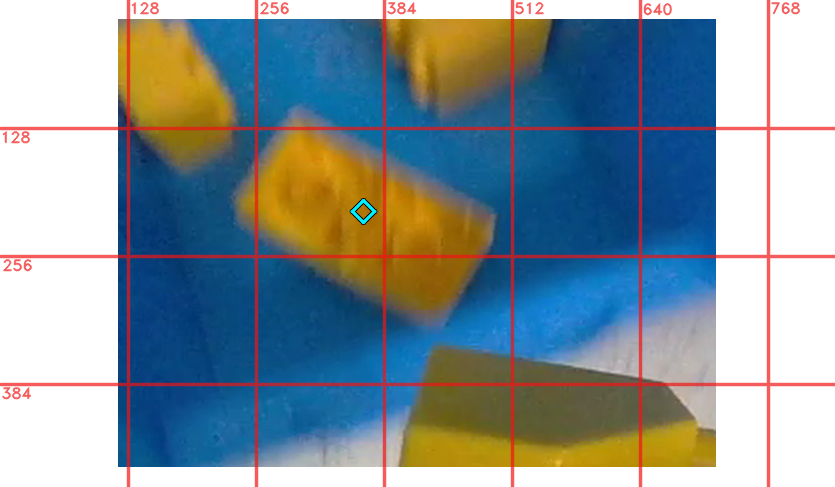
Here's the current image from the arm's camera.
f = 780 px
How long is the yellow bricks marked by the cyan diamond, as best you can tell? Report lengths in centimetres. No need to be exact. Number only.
7
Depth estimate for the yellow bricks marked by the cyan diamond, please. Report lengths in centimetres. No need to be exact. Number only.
22
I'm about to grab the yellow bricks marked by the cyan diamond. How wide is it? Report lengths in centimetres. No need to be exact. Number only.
3
